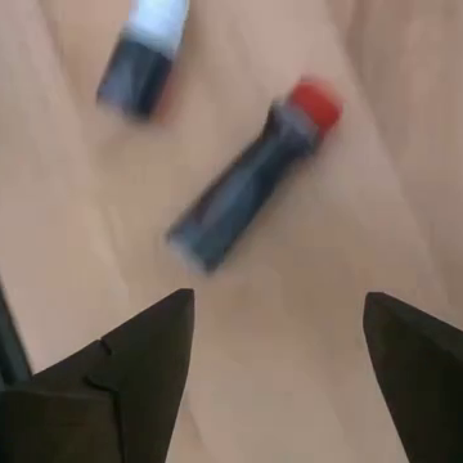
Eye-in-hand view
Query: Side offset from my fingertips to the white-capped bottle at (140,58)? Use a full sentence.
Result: Seen from the wrist camera, the white-capped bottle at (140,58) is offset from the fingertips by 4.4 centimeters to the left.
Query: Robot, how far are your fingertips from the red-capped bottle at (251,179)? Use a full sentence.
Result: The gap from the gripper tips to the red-capped bottle at (251,179) is around 4.0 centimeters.
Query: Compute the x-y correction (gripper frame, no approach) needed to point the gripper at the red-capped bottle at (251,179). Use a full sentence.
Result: The sideways and vertical offset from the gripper's axis to the red-capped bottle at (251,179) is 1.0 centimeters to the left and 2.7 centimeters up.
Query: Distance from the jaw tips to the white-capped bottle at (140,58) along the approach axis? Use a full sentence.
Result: The along-axis distance from the fingertips to the white-capped bottle at (140,58) works out to 4.3 centimeters.
